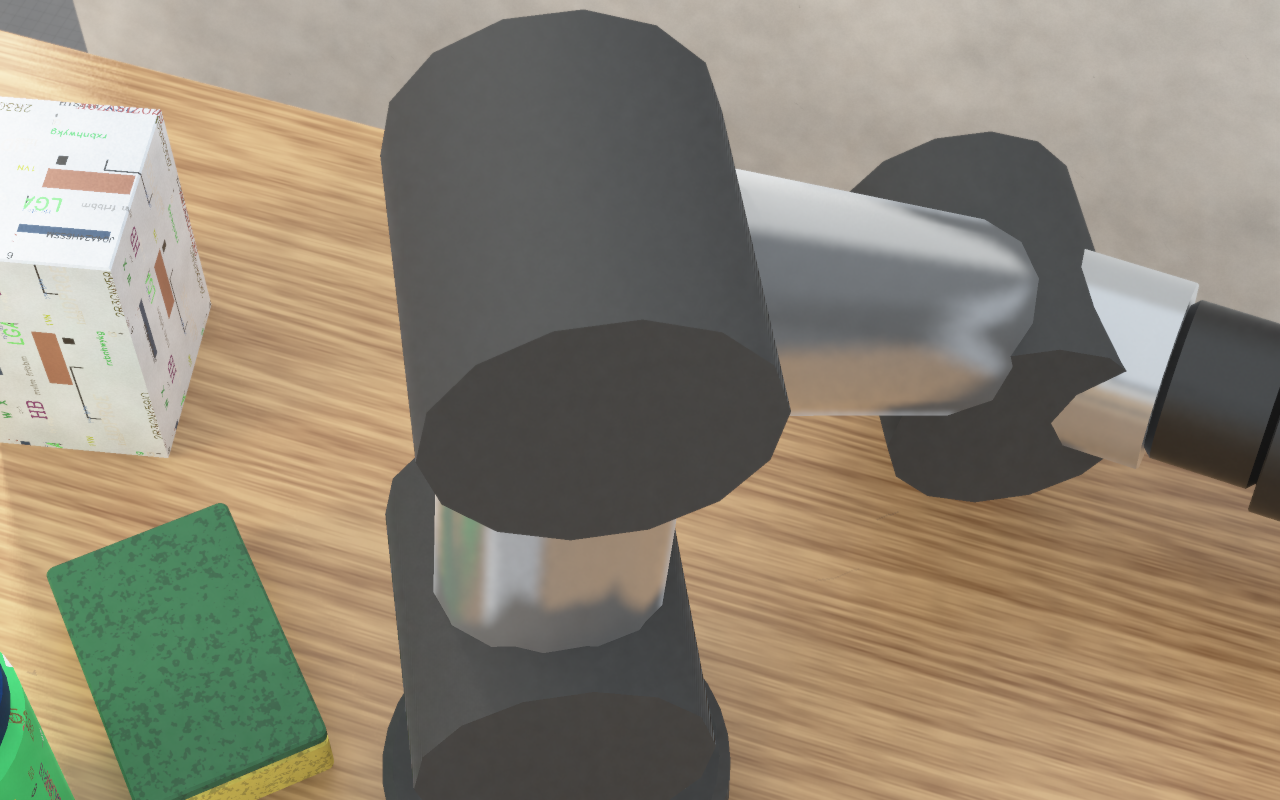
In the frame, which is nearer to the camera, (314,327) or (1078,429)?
(1078,429)

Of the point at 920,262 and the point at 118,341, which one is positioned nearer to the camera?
the point at 920,262

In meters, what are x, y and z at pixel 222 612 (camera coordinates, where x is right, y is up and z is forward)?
(-0.153, -0.078, 0.865)

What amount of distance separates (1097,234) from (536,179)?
76.9cm

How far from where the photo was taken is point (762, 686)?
87.7 centimetres

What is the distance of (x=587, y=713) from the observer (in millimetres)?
696

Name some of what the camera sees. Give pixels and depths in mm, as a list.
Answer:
- sponge (190, 664): 853 mm

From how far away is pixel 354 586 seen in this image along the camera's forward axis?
0.90 meters

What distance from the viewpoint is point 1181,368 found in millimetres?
823

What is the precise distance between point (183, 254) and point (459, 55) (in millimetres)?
359

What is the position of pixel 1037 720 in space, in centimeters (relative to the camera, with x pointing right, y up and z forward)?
(14.6, -11.8, 86.8)

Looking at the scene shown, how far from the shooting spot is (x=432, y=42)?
1.34 meters

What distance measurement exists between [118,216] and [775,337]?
0.32 m

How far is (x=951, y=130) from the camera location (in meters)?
1.26

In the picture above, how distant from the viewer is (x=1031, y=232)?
83.7 cm

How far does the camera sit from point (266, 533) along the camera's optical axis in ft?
3.01

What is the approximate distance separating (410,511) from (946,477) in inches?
8.55

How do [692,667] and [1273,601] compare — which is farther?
[1273,601]
